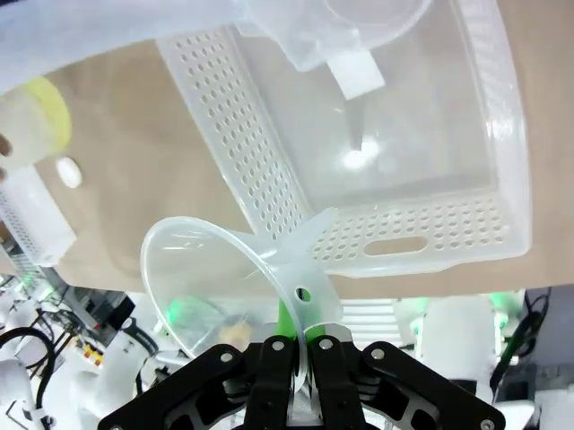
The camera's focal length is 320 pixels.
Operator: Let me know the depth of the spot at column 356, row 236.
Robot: 28.4 cm
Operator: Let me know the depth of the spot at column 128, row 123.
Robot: 35.2 cm
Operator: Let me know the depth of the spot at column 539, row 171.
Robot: 22.0 cm
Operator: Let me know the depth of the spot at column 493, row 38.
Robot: 13.7 cm
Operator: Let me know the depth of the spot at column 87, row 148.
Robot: 40.7 cm
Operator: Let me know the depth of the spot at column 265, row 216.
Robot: 27.6 cm
